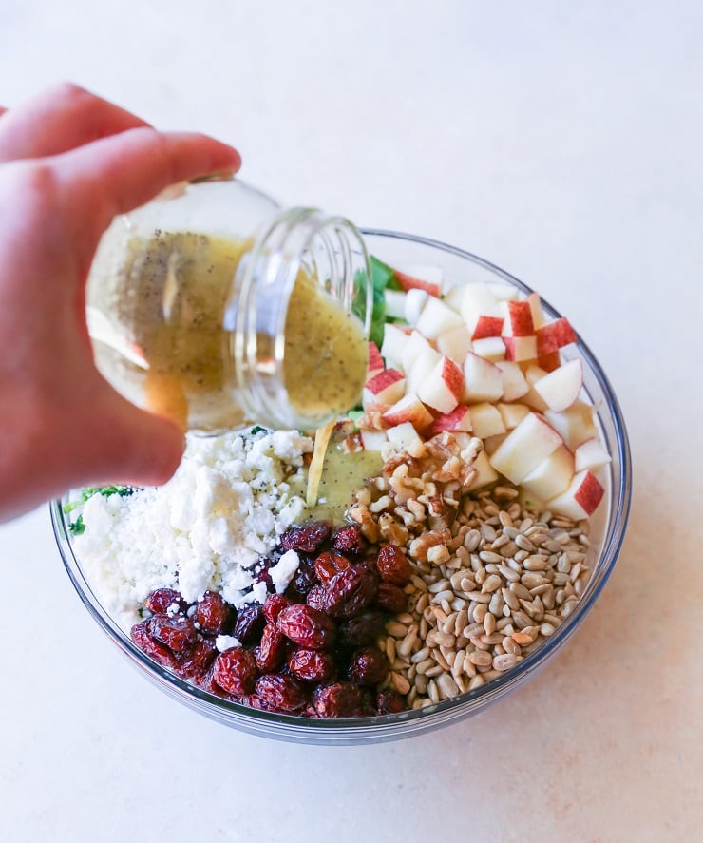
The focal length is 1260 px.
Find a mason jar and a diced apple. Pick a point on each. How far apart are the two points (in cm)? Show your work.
Mason jar: at (232, 308), depth ≈ 39.1 cm
Diced apple: at (525, 448), depth ≈ 51.3 cm
Offset across the image ≈ 11.8 cm
Depth offset = 51.3 − 39.1 = 12.2 cm
Distance = √(offset across the image² + depth offset²) = √(11.8² + 12.2²) = 17.0 cm
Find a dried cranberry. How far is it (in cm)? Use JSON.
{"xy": [307, 626], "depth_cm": 45.8}
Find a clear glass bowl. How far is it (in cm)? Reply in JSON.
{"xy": [479, 696], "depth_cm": 44.6}
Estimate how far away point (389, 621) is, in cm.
48.3
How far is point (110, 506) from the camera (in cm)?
49.8
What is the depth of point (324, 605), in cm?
46.6
